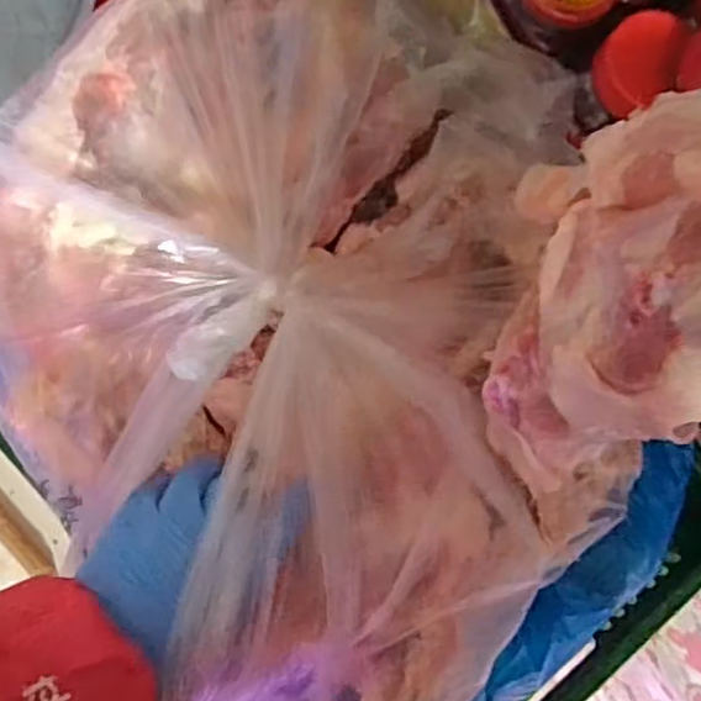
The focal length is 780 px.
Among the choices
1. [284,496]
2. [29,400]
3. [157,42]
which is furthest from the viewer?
[157,42]

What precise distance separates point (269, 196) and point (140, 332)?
0.111 meters

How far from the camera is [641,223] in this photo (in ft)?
1.003

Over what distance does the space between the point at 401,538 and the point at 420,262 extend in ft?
0.599

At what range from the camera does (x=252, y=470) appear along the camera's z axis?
1.327 ft

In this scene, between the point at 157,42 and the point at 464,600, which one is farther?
the point at 157,42

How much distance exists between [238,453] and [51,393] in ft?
0.451

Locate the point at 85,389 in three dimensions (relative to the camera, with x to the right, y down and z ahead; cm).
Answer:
(-15.6, 2.4, 44.4)

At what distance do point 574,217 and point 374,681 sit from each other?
26.0 cm

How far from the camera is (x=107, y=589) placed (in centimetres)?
37.0

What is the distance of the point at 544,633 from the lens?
559 mm

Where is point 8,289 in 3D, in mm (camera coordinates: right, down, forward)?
(-217, -37, 479)

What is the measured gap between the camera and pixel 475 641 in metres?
0.433

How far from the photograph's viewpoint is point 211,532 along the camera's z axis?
38.7 cm

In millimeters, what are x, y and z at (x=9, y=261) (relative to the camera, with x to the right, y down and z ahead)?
(-216, -55, 480)

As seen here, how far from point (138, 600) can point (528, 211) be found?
0.848 feet

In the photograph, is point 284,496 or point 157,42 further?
point 157,42

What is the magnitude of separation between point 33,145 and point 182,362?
0.643ft

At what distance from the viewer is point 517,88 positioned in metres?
0.521

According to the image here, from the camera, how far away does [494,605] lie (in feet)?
1.431

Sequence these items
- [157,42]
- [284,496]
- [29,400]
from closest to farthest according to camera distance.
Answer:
[284,496], [29,400], [157,42]

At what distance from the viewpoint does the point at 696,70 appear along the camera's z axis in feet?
1.637
